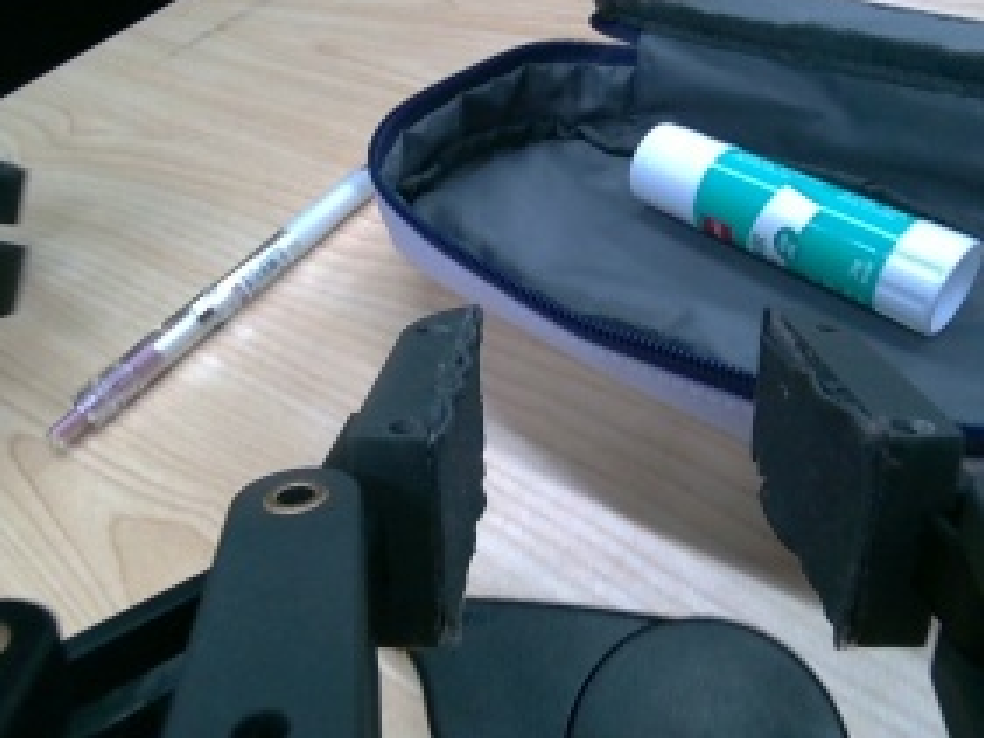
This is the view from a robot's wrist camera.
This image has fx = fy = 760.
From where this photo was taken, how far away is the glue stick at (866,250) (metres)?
0.186 metres.

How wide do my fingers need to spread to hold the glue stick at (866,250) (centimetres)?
2.4 centimetres.

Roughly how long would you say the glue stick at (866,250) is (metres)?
0.096 metres.

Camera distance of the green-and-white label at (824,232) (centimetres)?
19.2 centimetres.

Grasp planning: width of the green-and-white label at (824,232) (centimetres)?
2.4 centimetres.

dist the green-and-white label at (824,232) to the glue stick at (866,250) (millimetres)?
11 millimetres.

